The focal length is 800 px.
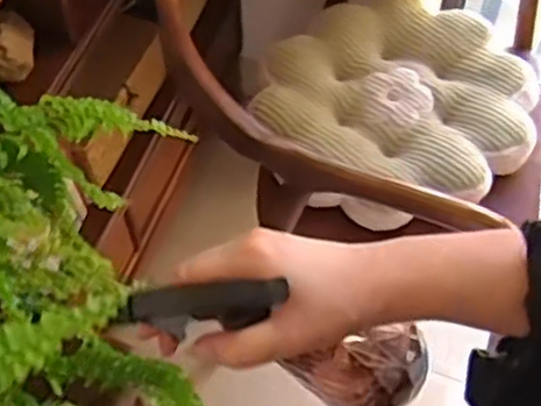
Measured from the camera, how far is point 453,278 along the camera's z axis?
0.423m

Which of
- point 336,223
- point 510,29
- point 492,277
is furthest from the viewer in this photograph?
point 510,29

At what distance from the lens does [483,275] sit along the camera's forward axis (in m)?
0.421

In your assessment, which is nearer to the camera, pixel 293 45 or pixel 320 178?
pixel 320 178

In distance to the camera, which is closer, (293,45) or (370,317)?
(370,317)

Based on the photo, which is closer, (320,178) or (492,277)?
(492,277)

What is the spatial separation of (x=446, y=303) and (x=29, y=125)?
291 millimetres

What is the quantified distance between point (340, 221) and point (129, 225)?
42.4 cm

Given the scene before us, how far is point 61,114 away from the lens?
0.540 metres

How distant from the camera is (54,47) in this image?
1.009 metres

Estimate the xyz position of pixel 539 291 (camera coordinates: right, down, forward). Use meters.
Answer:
(0.142, 0.046, 0.420)

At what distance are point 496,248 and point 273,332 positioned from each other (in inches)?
5.05

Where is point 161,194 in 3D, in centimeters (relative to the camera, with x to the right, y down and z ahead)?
(-18.9, -1.6, 139.2)

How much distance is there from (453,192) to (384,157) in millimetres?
112

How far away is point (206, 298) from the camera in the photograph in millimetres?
399

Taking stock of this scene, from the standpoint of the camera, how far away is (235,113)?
36.38 inches

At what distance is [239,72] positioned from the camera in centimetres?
167.0

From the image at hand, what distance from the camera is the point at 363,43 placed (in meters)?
1.250

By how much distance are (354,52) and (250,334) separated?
0.899 metres

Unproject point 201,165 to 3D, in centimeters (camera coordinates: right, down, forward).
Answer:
(-11.9, -6.6, 138.7)

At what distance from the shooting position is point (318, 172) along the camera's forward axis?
0.945m

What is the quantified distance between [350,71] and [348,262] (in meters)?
0.842

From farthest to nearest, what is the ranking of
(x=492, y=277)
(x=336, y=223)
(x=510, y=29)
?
(x=510, y=29), (x=336, y=223), (x=492, y=277)
